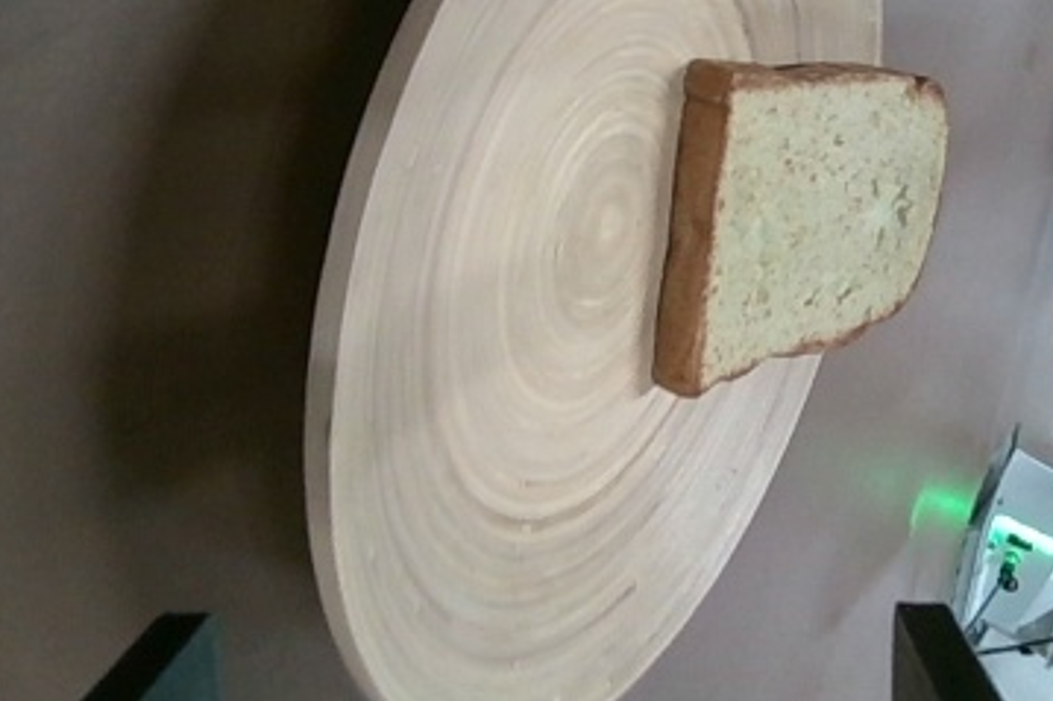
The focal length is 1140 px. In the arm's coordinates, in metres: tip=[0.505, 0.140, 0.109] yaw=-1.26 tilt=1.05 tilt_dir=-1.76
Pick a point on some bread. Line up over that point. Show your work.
Bread: pixel (811, 165)
Where the gripper would land: (82, 371)
Error right in the picture ≈ 0.248 m
Error up in the picture ≈ -0.056 m (measured in the arm's xy plane; from this camera angle, the point appears above the landing spot)
Picture right, in the arm's axes = (cos(yaw), sin(yaw)) = (cos(-1.26), sin(-1.26)) = (0.306, -0.952)
Picture up, in the arm's axes = (-sin(yaw), cos(yaw)) = (0.952, 0.306)
Move = error right × picture right + error up × picture up = 0.248 × (0.306, -0.952) + (-0.056) × (0.952, 0.306) = (0.023, -0.253) m
Goal = tip + move = (0.505, 0.140) + (0.023, -0.253) = (0.528, -0.113) m
Distance to move = √(0.023² + (-0.253)²) = 0.254 m
Already lined up (within 0.02 m)? 0.254 ≥ 0.02, so no
